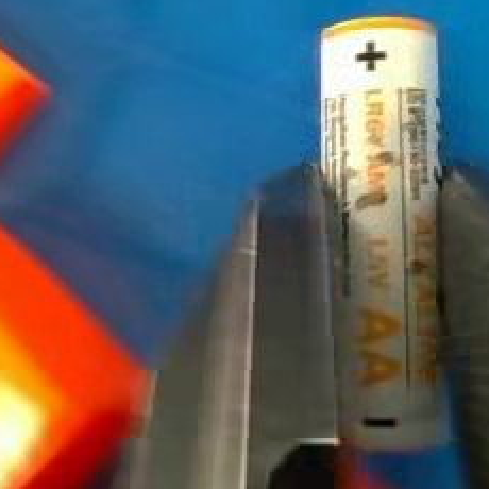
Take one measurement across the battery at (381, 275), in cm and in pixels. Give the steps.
Actual size ~ 4.7 cm
Edge pixels: (379, 17), (383, 449)
Size in pixels = sqrt((383 - 379)**2 + (449 - 17)**2) = 432 px
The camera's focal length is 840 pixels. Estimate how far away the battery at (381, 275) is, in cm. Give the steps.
Depth = focal length * actual size / size in pixels = 840 * 4.7 / 432 = 9.1 cm
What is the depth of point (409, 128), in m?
0.095
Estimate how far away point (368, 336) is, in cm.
8.9
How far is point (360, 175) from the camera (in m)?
0.094
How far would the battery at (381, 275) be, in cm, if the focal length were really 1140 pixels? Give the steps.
Depth = focal length * actual size / size in pixels = 1140 * 4.7 / 432 = 12.4 cm
